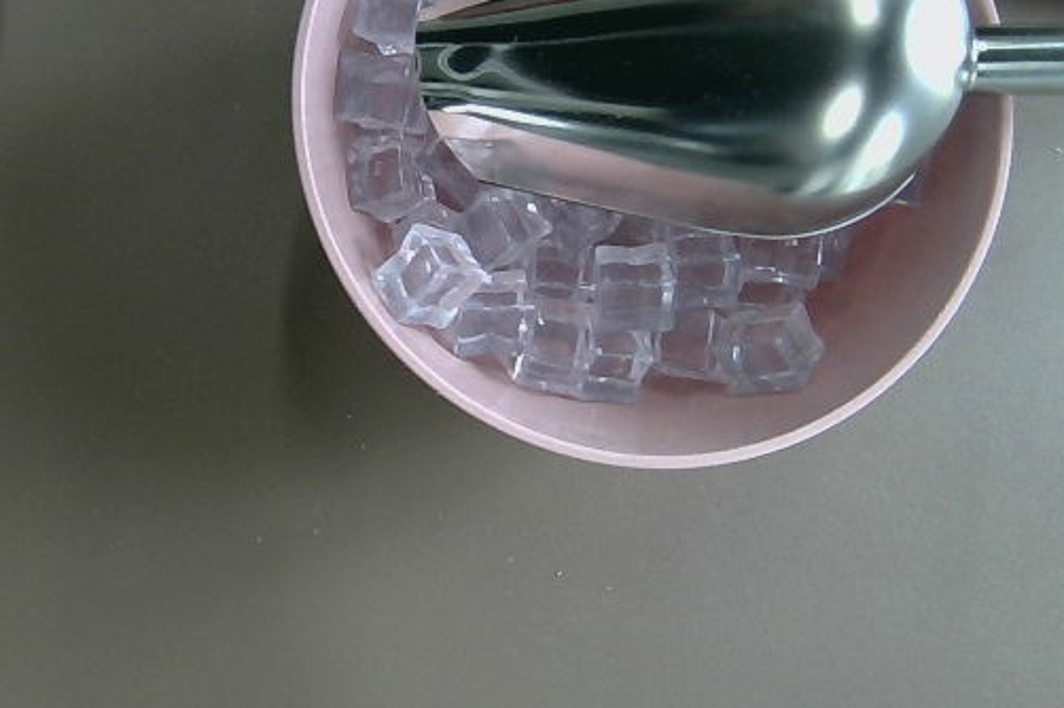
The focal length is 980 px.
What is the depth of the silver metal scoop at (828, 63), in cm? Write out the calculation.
Physical size ≈ 16.1 cm
Edge pixels: (440, 131), (1039, 27)
Size in pixels = sqrt((1039 - 440)^2 + (131 - 27)^2) = 608 px
Distance from the camera = focal length * physical size / size in pixels = 980 * 16.1 / 608 = 26.0 cm
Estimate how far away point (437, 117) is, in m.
0.277
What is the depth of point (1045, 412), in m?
0.363
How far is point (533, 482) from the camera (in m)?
0.352
